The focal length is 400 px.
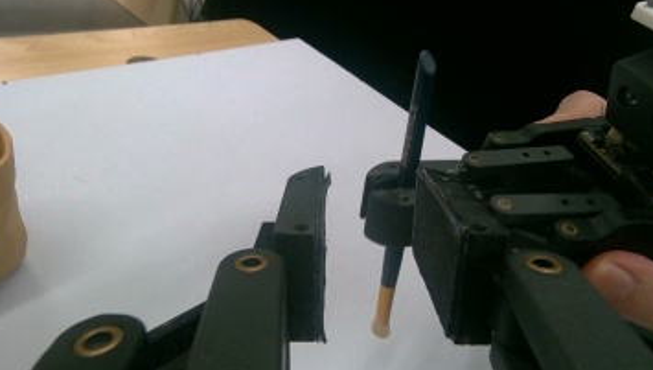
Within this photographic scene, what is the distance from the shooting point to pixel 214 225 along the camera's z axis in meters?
0.294

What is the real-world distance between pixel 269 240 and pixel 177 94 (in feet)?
1.162

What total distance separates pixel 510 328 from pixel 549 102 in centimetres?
114.9

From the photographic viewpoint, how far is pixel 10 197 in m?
0.190

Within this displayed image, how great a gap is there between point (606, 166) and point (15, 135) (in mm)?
359

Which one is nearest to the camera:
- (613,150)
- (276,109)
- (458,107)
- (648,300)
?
(648,300)

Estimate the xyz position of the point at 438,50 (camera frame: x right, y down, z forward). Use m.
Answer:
(0.325, -0.388, 1.160)

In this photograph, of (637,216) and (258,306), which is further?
(637,216)

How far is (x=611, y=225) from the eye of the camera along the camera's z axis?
0.428ft

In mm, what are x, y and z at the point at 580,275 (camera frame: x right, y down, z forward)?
(44, 16, 68)

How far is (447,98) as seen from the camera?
1.191 metres

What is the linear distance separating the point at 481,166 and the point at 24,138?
30.8 cm

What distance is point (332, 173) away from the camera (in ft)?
1.300

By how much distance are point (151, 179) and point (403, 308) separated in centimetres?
21.6

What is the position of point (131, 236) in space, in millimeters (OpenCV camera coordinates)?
(-128, 34, 262)

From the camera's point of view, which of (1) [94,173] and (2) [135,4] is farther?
(2) [135,4]

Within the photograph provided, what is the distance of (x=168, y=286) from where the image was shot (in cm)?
24.6

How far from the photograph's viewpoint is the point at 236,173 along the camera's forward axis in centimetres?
34.5

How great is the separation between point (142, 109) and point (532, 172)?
1.070ft

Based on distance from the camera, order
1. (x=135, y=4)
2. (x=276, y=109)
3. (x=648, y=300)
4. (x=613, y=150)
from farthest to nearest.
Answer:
(x=135, y=4) > (x=276, y=109) > (x=613, y=150) > (x=648, y=300)

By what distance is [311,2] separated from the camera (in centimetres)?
132.4

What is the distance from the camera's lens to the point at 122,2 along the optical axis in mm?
1982

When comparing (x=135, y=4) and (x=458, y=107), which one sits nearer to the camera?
(x=458, y=107)
